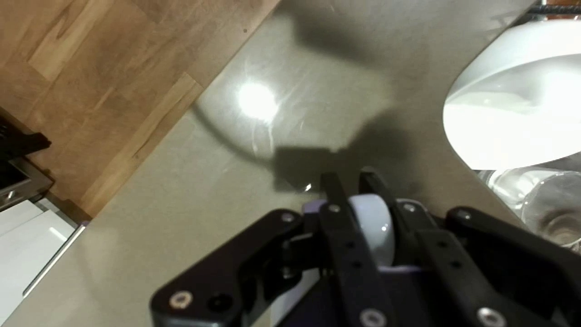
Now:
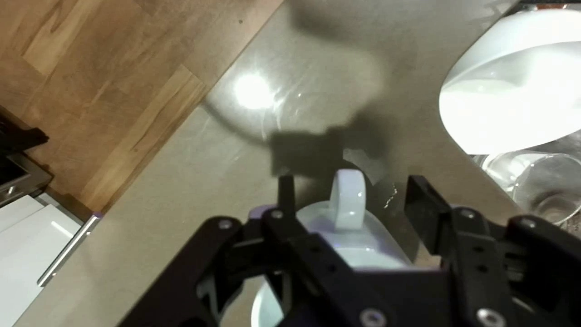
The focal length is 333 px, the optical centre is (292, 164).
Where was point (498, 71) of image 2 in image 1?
[506, 84]
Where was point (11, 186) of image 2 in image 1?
[10, 190]
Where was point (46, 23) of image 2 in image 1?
[52, 29]
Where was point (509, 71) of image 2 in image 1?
[518, 84]
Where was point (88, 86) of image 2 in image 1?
[91, 92]
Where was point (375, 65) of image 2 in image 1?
[374, 74]
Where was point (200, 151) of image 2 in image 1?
[186, 162]
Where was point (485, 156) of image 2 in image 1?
[492, 172]
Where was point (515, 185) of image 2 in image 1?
[524, 203]
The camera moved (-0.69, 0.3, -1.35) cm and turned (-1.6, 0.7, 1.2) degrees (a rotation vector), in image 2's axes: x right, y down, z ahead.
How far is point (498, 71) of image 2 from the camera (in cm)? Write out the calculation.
Same point in image 1: (506, 84)
Lens distortion: small
With the camera's turn undone = (506, 84) rotated by (1.6, -0.7, -1.2) degrees = (500, 70)
Parallax in x = 500 - 498 = 2 px, too small to triangulate
Depth ~ 30.5 cm
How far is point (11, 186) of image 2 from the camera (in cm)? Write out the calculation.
Same point in image 1: (10, 190)
Lens distortion: small
With the camera's turn undone = (10, 190) rotated by (1.6, -0.7, -1.2) degrees = (4, 187)
Parallax in x = 4 - 11 = -7 px, too small to triangulate
Depth ~ 103.8 cm
